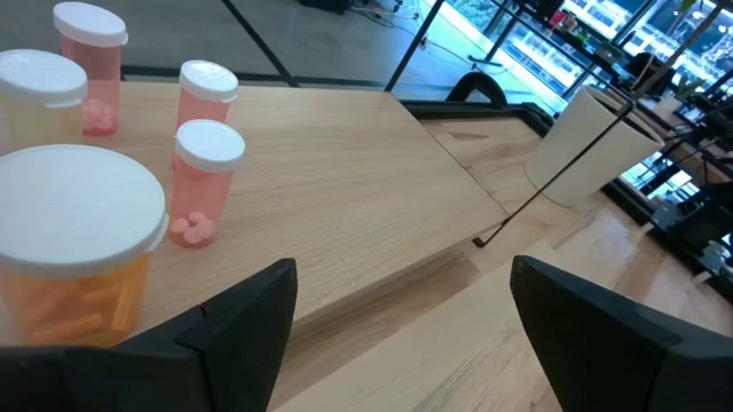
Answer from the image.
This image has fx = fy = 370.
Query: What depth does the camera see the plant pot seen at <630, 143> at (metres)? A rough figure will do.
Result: 0.48m
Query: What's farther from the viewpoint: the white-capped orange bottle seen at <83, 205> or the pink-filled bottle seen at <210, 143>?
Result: The pink-filled bottle
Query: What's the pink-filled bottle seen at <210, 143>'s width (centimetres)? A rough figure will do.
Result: 2cm
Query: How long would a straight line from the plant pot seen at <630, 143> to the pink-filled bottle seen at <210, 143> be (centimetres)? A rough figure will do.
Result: 52cm
